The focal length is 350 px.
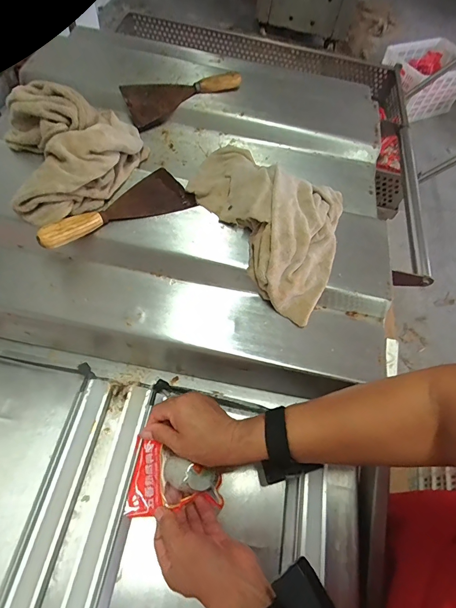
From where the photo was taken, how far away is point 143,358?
516mm

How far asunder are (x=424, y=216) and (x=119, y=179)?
1.833m

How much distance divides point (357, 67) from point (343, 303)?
1.373m

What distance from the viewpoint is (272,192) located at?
460mm

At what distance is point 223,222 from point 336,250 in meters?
0.160

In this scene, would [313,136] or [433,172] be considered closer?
[313,136]

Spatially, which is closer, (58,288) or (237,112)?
(58,288)

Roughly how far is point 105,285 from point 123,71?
1.525 ft

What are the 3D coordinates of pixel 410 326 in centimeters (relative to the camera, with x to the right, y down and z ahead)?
(77.5, 9.6, 150.1)

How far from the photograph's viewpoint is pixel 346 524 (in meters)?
0.448

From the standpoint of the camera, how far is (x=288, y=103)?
680 millimetres

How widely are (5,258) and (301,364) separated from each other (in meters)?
0.411

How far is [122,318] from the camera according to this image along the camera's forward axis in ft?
1.455

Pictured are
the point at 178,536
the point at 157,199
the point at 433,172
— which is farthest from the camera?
the point at 433,172

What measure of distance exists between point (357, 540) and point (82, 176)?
57.1cm

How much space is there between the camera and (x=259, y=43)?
1416mm

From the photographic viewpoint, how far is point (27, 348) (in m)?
0.510

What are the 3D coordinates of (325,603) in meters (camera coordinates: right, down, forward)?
(0.079, 0.242, 0.285)

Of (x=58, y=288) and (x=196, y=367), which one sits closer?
(x=58, y=288)

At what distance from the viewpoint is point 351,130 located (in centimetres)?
66.8

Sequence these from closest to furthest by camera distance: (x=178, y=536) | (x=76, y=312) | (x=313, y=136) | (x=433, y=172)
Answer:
(x=178, y=536) → (x=76, y=312) → (x=313, y=136) → (x=433, y=172)

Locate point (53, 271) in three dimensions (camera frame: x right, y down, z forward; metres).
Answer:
(-0.231, -0.043, 0.467)

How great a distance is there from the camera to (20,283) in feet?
1.505
